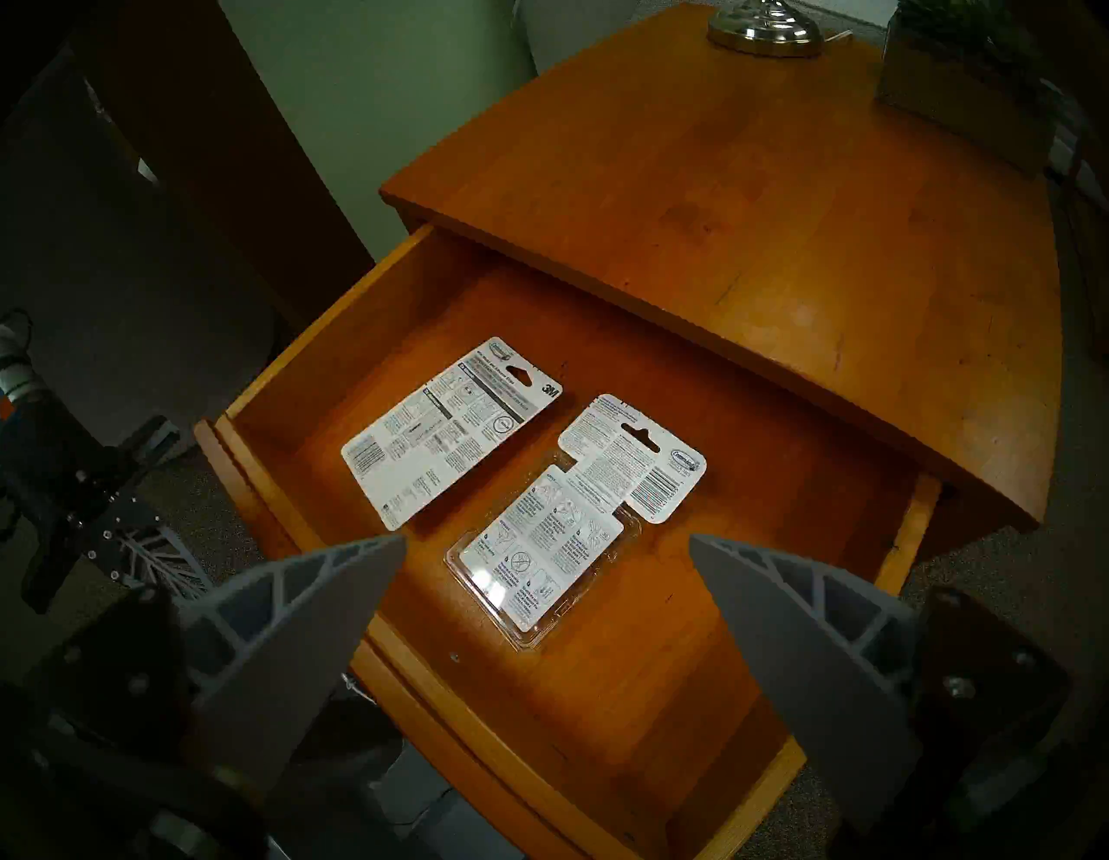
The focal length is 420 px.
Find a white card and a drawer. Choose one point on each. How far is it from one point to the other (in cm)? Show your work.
White card: pixel (429, 440), depth ≈ 33.5 cm
Drawer: pixel (629, 739), depth ≈ 24.0 cm
Difference in the image plane ≈ 23.3 cm
Depth difference = 33.5 − 24.0 = 9.5 cm
Straight-line distance = √(difference in the image plane² + depth difference²) = √(23.3² + 9.5²) = 25.2 cm
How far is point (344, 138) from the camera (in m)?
0.632
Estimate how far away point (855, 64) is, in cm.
38.2
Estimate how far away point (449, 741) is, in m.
0.188
